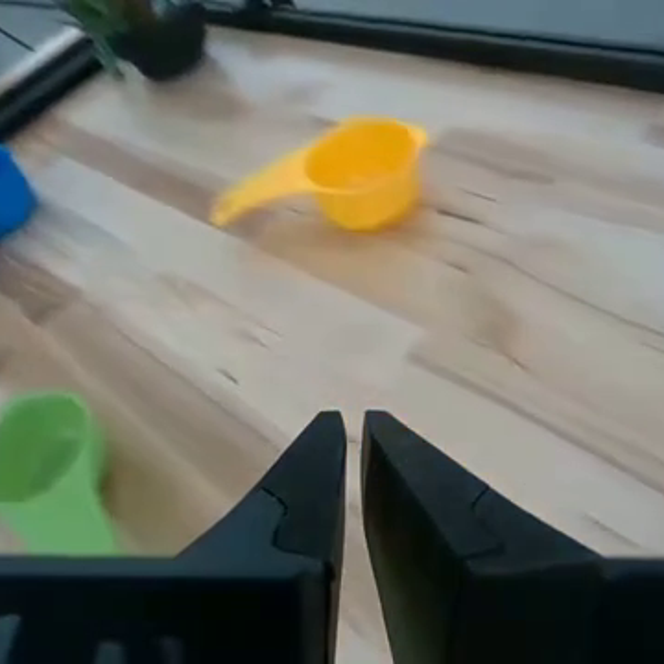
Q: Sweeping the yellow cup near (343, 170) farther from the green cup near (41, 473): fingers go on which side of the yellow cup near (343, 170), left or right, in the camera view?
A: Left.
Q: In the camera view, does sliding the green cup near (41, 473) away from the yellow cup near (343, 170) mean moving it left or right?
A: Left.
